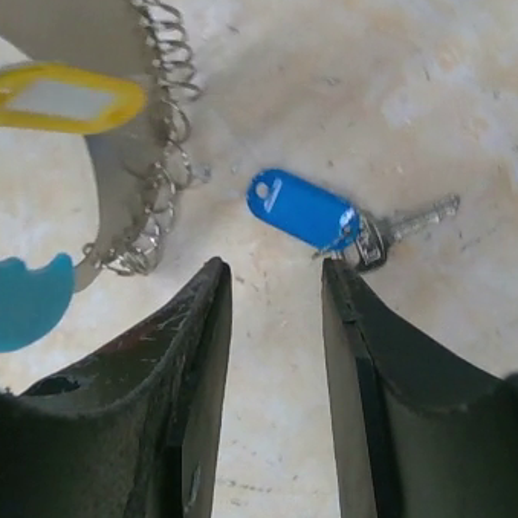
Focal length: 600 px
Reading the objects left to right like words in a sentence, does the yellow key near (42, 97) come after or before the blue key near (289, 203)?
before
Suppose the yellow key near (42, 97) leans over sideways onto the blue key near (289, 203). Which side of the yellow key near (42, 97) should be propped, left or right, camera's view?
right
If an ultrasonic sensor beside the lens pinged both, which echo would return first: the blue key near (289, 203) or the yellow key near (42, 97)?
the yellow key
